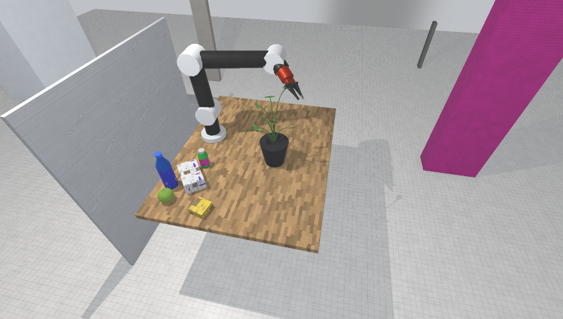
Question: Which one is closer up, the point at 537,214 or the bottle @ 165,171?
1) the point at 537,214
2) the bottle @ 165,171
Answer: 2

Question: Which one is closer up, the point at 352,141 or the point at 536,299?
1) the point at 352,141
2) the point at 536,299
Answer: 2

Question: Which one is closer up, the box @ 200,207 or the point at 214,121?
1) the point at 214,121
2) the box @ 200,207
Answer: 2

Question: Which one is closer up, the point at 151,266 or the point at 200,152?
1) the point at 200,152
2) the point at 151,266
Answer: 1

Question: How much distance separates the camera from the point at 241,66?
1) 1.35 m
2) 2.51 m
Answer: 1

